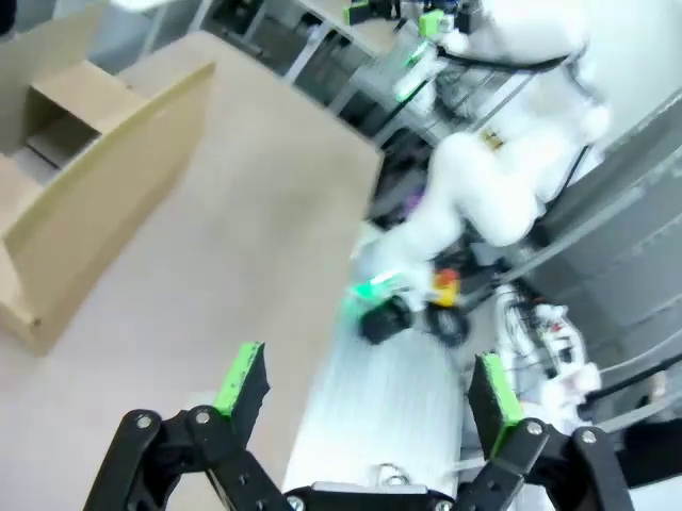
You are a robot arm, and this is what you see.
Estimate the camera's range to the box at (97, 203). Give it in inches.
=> About 12.9 in.
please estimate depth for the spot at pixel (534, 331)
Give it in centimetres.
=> About 108.3 cm.
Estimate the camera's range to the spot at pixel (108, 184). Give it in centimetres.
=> About 33.2 cm.
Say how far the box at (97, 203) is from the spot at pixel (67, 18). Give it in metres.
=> About 0.276 m.
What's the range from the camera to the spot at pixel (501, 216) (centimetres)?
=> About 69.3 cm.
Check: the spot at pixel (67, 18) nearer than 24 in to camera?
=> Yes.
